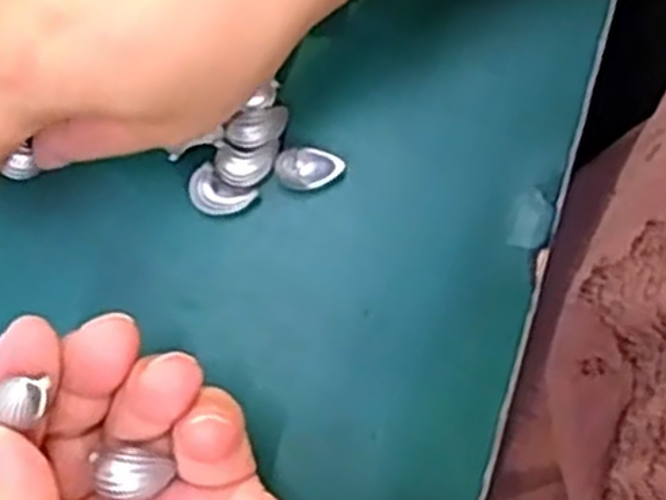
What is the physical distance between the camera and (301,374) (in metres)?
0.290

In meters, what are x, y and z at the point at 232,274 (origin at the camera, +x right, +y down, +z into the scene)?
(-0.030, 0.007, 0.293)

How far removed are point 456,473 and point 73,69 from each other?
155 millimetres

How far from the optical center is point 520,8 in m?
0.300

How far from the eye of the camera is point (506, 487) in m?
0.303

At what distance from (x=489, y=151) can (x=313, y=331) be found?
7.6 cm

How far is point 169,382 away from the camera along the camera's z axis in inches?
8.43

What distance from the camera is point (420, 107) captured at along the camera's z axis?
11.74 inches

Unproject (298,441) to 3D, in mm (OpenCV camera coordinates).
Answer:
(-10, 54, 287)

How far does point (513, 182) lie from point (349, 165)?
0.163 feet

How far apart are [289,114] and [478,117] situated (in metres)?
0.058

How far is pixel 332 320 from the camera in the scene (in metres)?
0.293

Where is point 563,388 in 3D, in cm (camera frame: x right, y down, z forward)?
(5.6, 3.3, 24.5)

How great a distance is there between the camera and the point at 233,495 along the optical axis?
0.792ft

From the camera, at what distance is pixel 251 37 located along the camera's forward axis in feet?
0.743

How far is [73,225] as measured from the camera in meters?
0.291
